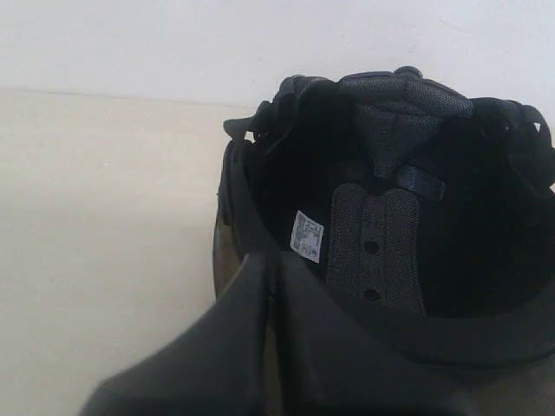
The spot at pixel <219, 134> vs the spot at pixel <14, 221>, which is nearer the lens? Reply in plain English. The spot at pixel <14, 221> is closer to the camera.
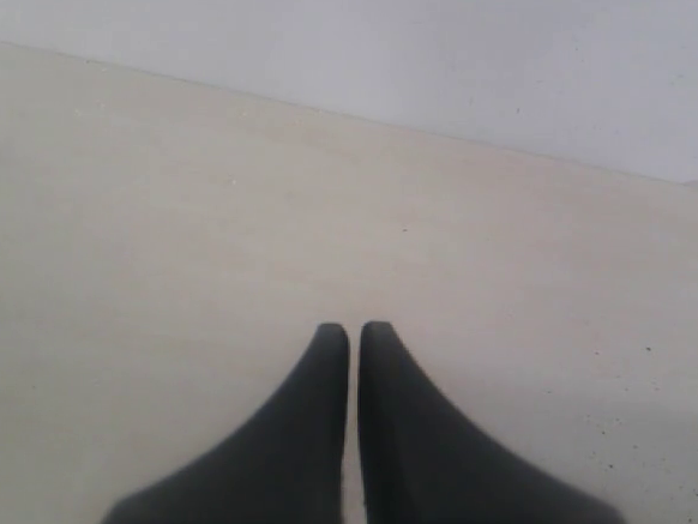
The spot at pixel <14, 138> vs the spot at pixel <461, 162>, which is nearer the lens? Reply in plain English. The spot at pixel <14, 138> is closer to the camera.
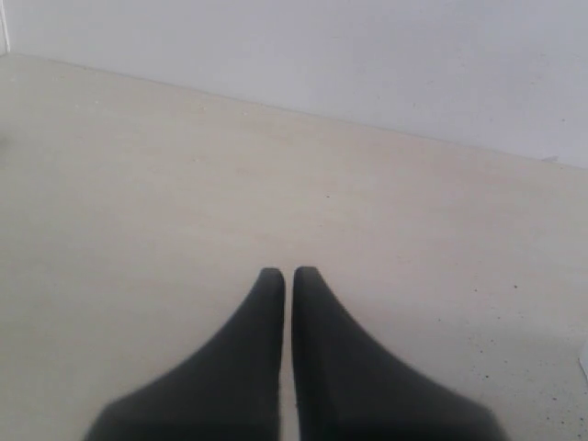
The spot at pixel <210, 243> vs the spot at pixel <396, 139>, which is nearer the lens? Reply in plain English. The spot at pixel <210, 243> is closer to the camera.
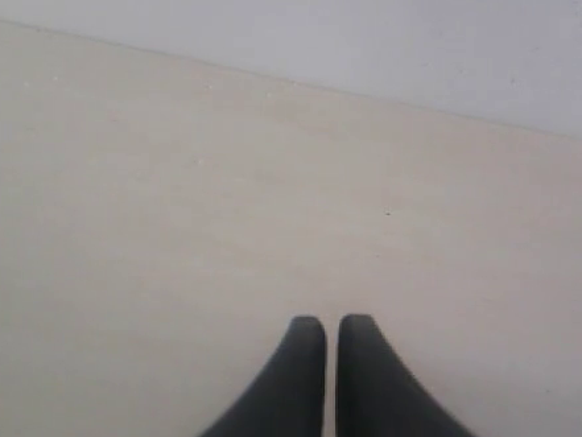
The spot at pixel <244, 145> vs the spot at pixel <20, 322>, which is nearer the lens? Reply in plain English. The spot at pixel <20, 322> is closer to the camera.
